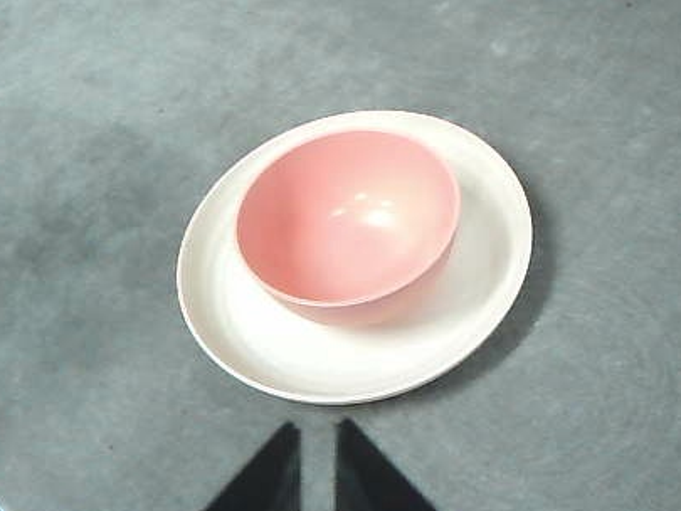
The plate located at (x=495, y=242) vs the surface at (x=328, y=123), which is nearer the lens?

the plate located at (x=495, y=242)

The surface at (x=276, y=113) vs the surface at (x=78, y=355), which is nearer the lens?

the surface at (x=78, y=355)

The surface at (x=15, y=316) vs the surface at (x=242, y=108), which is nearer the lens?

the surface at (x=15, y=316)

